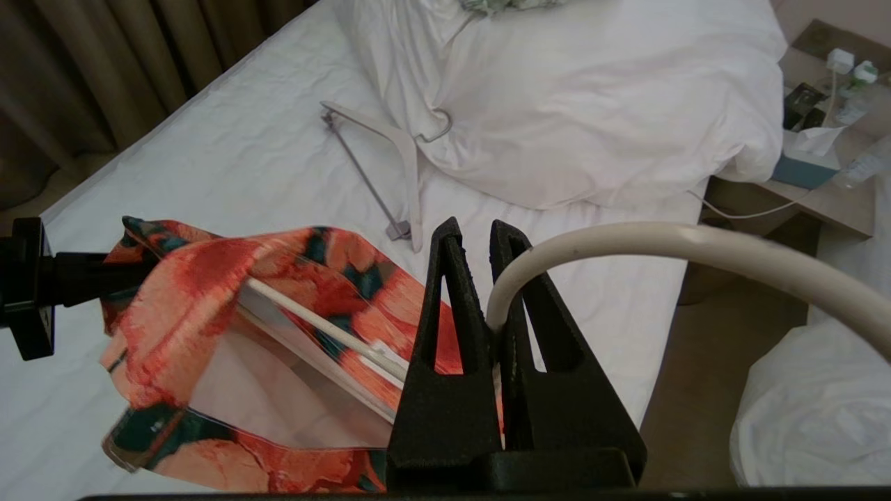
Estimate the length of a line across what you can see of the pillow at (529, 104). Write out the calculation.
True size ≈ 92.2 cm
Opposite edges: (385, 104), (781, 104)
Apparent size = 781 - 385 = 396 px
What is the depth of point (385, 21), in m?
1.047
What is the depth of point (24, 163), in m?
1.392
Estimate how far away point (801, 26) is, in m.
1.312
